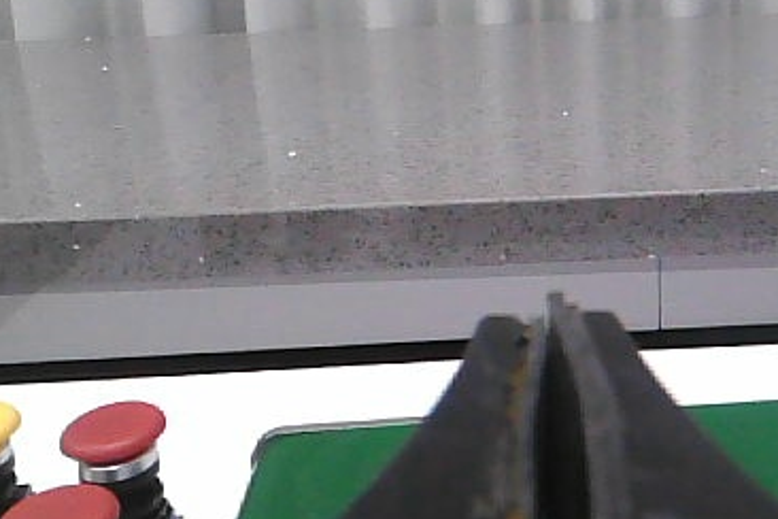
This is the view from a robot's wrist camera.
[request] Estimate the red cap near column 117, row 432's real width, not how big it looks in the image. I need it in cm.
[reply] 3.6 cm
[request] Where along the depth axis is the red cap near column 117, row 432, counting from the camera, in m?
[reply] 0.399 m
